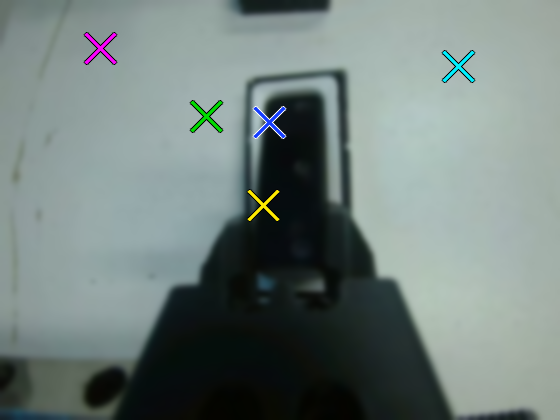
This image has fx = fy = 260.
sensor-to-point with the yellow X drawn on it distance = 10.8 centimetres
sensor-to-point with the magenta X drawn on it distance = 16.6 centimetres
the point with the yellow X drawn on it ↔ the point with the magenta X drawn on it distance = 16.7 centimetres
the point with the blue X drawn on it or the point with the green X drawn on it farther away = The point with the green X drawn on it
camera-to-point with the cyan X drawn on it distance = 14.1 centimetres
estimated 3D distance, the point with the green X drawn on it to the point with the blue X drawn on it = 5.4 centimetres
